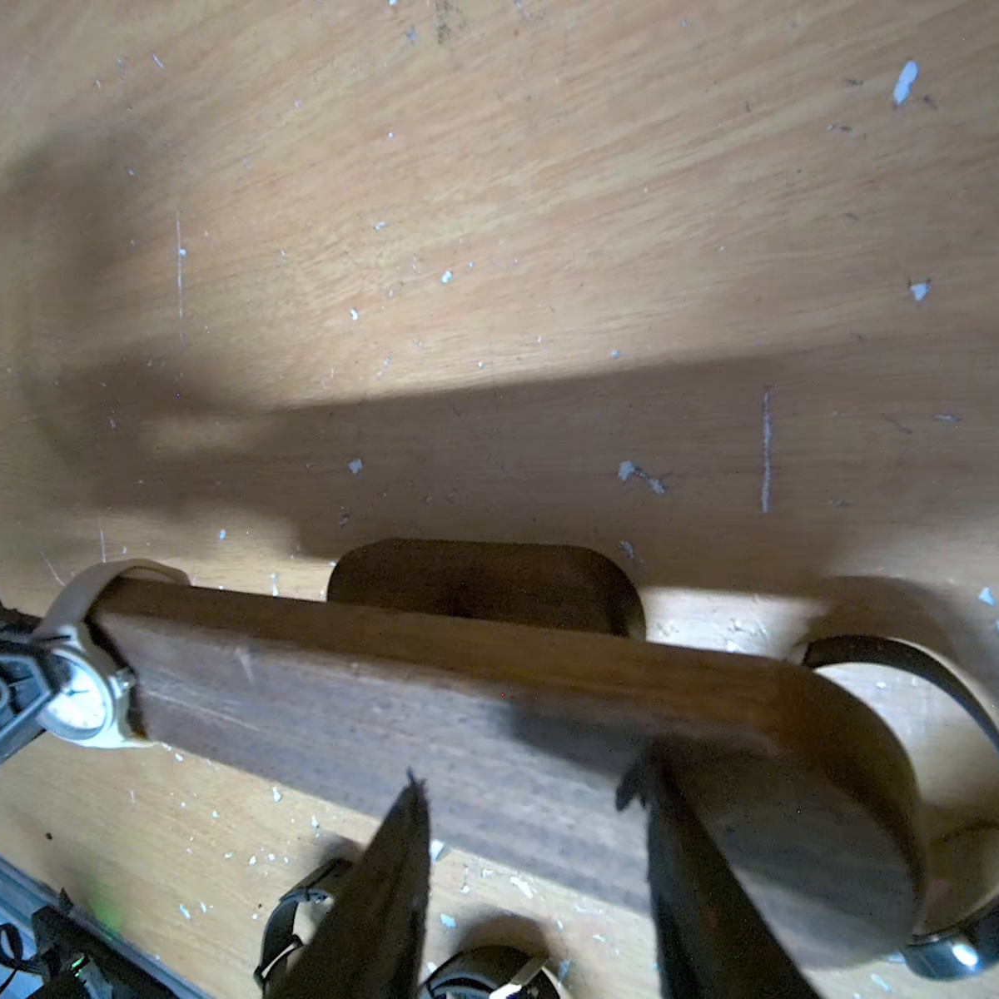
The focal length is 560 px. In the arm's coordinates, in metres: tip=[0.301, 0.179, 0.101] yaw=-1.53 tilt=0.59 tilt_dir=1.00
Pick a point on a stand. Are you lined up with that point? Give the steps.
Stand: pixel (491, 692)
Where the gripper would land: (546, 788)
Gap right in the picture ≈ -0.009 m
Gap up in the picture ≈ 0.016 m
Picture right, in the arm's axes = (cos(yaw), sin(yaw)) = (cos(-1.53), sin(-1.53)) = (0.041, -0.999)
Picture up, in the arm's axes = (-sin(yaw), cos(yaw)) = (0.999, 0.041)
Move = gap right × picture right + gap up × picture up = -0.009 × (0.041, -0.999) + 0.016 × (0.999, 0.041) = (0.016, 0.010) m
New position = tip + move = (0.301, 0.179) + (0.016, 0.010) = (0.317, 0.189) m
Length of the move = √(0.016² + 0.010²) = 0.019 m
Lined up (within 0.02 m)? 0.019 < 0.02, so yes
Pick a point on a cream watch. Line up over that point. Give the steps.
Cream watch: pixel (86, 692)
Where the gripper would land: (546, 788)
Gap right in the picture ≈ -0.152 m
Gap up in the picture ≈ -0.017 m, after correcting for the viewing angle (in raw pixels, the point is above the landing spot)
Picture right, in the arm's axes = (cos(yaw), sin(yaw)) = (cos(-1.53), sin(-1.53)) = (0.041, -0.999)
Picture up, in the arm's axes = (-sin(yaw), cos(yaw)) = (0.999, 0.041)
Move = gap right × picture right + gap up × picture up = -0.152 × (0.041, -0.999) + (-0.017) × (0.999, 0.041) = (-0.023, 0.151) m
New position = tip + move = (0.301, 0.179) + (-0.023, 0.151) = (0.278, 0.330) m
Length of the move = √((-0.023)² + 0.151²) = 0.153 m
Lined up to begin with (within 0.02 m)? 0.153 ≥ 0.02, so no
